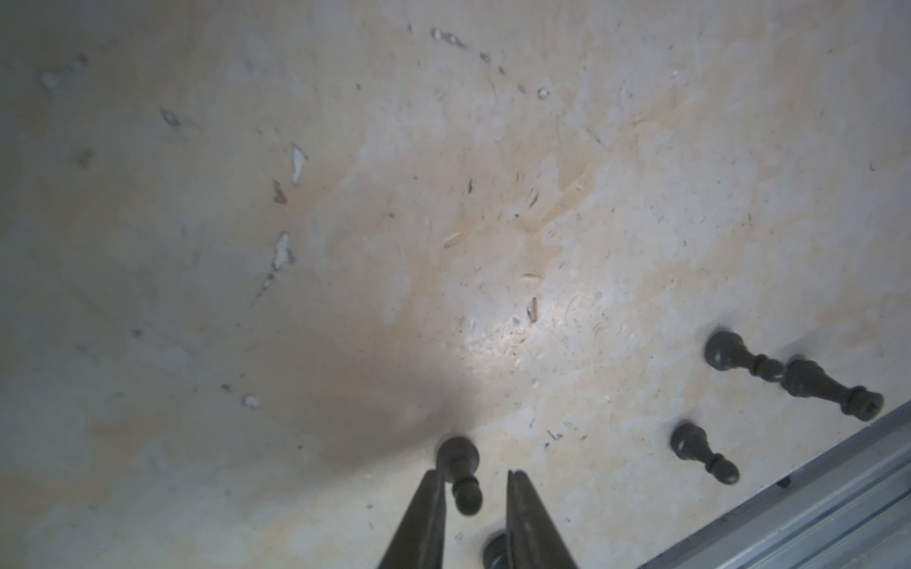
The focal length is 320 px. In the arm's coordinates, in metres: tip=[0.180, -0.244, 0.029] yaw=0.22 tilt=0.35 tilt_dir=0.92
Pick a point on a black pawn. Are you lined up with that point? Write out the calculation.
Black pawn: pixel (459, 457)
Going straight down, the gripper lands at: (452, 443)
Error right in the picture: about 0.002 m
Error up in the picture: about -0.005 m
Picture right, in the arm's axes = (cos(yaw), sin(yaw)) = (cos(0.22), sin(0.22)) = (0.976, 0.218)
Picture up, in the arm's axes = (-sin(yaw), cos(yaw)) = (-0.218, 0.976)
Move = error right * picture right + error up * picture up = 0.002 * (0.976, 0.218) + (-0.005) * (-0.218, 0.976) = (0.003, -0.004) m
New position = tip + move = (0.180, -0.244) + (0.003, -0.004) = (0.183, -0.248) m
Length of the move = sqrt(0.003^2 + (-0.004)^2) = 0.005 m
Lined up (within 0.02 m)? 0.005 < 0.02, so yes
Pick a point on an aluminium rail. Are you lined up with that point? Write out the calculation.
Aluminium rail: pixel (813, 517)
Going straight down, the gripper lands at: (452, 443)
Error right in the picture: about 0.214 m
Error up in the picture: about -0.090 m
Picture right, in the arm's axes = (cos(yaw), sin(yaw)) = (cos(0.22), sin(0.22)) = (0.976, 0.218)
Picture up, in the arm's axes = (-sin(yaw), cos(yaw)) = (-0.218, 0.976)
Move = error right * picture right + error up * picture up = 0.214 * (0.976, 0.218) + (-0.090) * (-0.218, 0.976) = (0.228, -0.041) m
New position = tip + move = (0.180, -0.244) + (0.228, -0.041) = (0.408, -0.285) m
Length of the move = sqrt(0.228^2 + (-0.041)^2) = 0.232 m
Lined up (within 0.02 m)? 0.232 >= 0.02, so no
